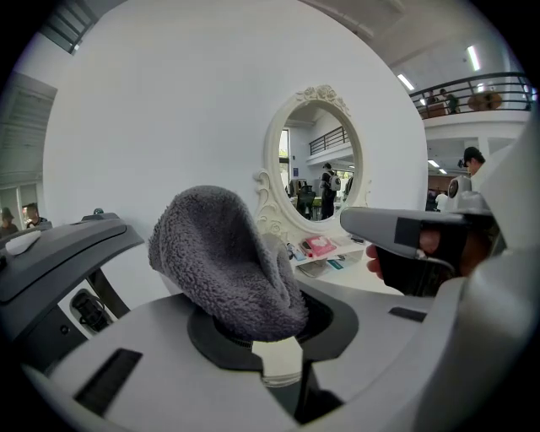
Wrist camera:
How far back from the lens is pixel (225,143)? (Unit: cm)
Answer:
Roughly 41.7 cm.
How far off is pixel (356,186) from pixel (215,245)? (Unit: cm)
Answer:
Roughly 73.6 cm.
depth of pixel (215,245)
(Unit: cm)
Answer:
Roughly 6.8 cm.
